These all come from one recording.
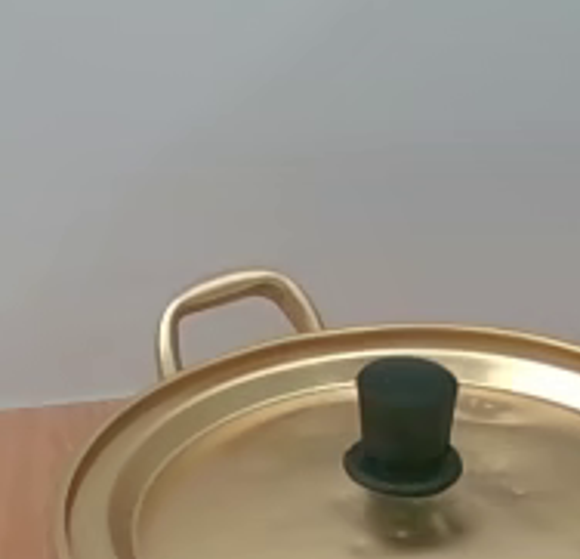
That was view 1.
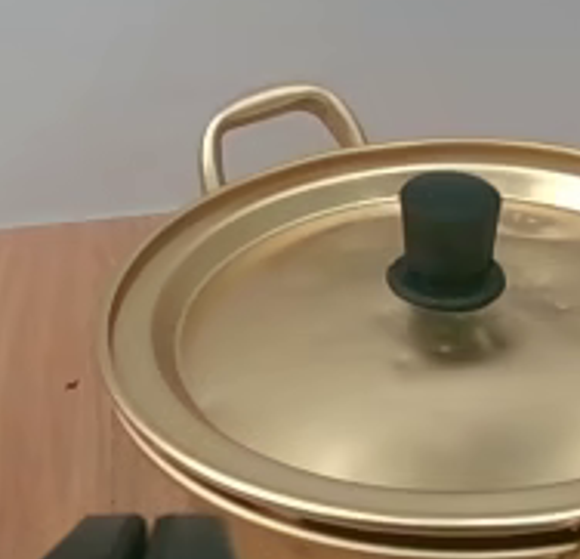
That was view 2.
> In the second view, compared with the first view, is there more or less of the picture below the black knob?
more
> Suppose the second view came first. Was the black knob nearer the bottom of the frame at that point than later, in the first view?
no
